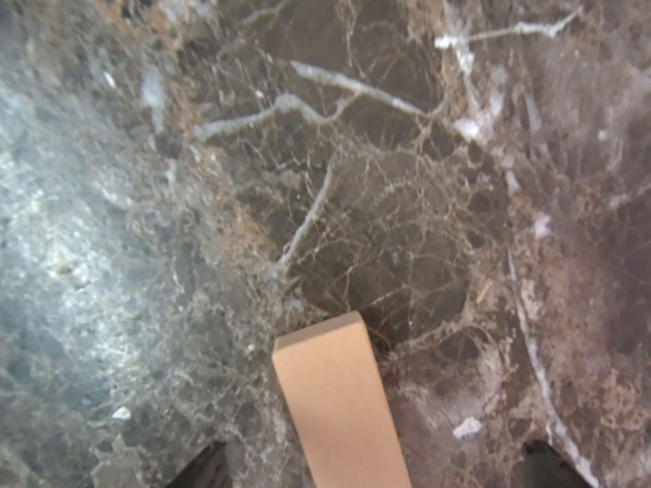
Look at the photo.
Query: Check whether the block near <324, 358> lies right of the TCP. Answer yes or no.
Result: No.
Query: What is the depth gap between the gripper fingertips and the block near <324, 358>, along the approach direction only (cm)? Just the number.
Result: 2.2
